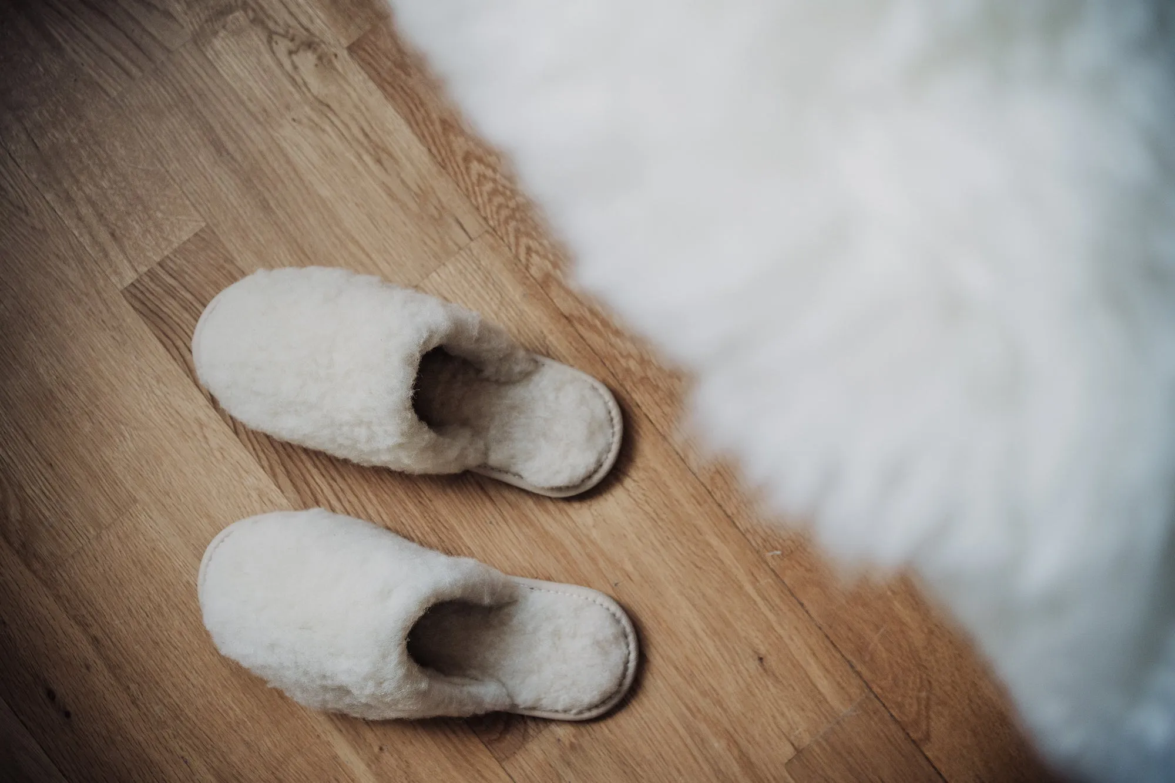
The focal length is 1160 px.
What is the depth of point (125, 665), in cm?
74.4
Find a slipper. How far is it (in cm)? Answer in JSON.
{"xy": [406, 624], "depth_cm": 65.9}
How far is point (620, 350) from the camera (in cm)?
73.7
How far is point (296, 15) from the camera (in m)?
0.757
